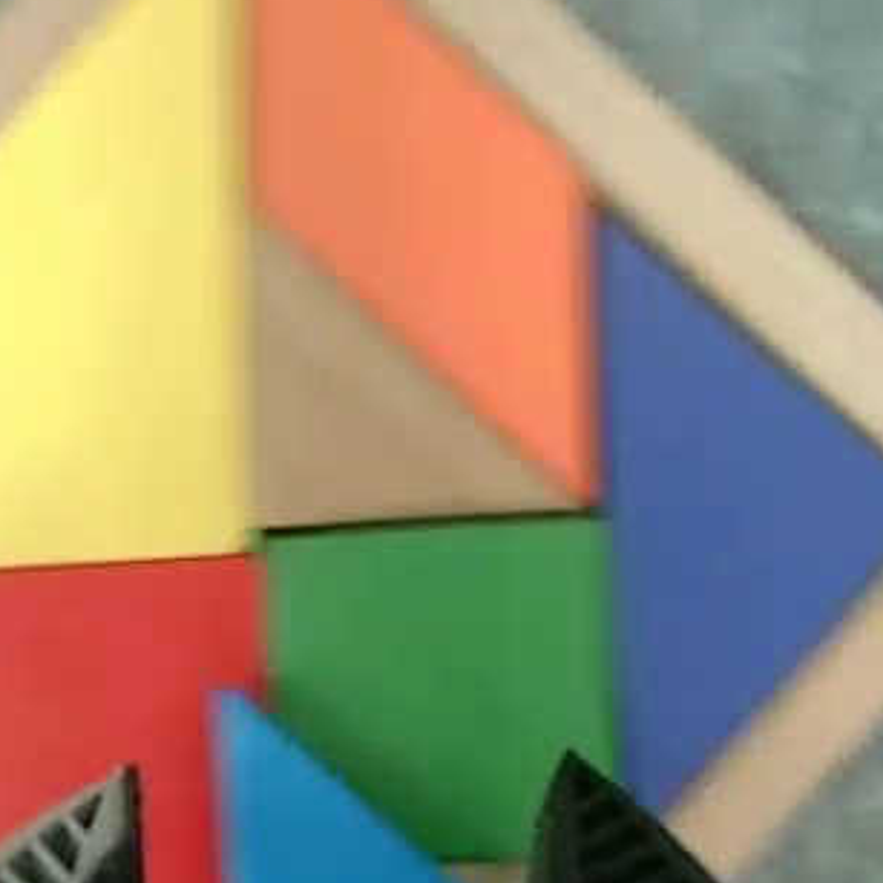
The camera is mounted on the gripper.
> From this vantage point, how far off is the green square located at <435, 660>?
Approx. 13.1 centimeters.
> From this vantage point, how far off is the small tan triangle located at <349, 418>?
Approx. 13.1 centimeters.
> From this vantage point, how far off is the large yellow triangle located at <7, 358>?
Approx. 13.0 centimeters.
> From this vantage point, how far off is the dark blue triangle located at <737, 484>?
Approx. 13.0 centimeters.
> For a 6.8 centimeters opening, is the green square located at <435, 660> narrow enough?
Yes.
